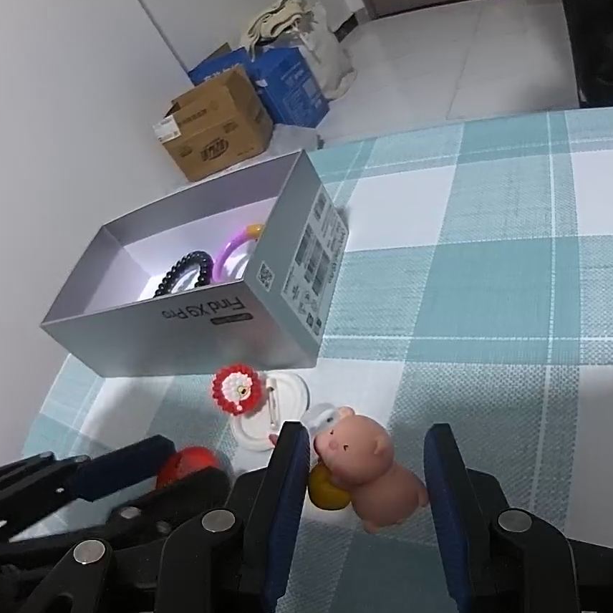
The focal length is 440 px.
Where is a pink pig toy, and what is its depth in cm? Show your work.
Pixel: (354, 445)
Endpoints: (338, 486), (393, 449)
Size in the image = √((393 - 338)² + (486 - 449)²) = 66 px
Actual size ≈ 1.8 cm
Distance = focal length · actual size / size in the image = 440 · 1.8 / 66 = 12.0 cm
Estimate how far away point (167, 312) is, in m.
0.19
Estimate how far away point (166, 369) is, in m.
0.24
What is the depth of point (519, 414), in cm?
15.5
